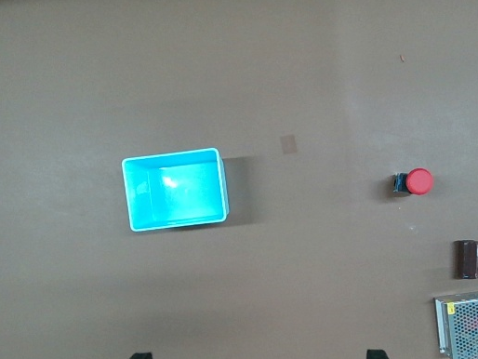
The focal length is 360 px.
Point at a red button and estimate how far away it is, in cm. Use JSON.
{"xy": [418, 179], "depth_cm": 52.6}
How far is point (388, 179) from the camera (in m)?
0.59
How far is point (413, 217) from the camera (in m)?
0.60
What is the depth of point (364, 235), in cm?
60.2
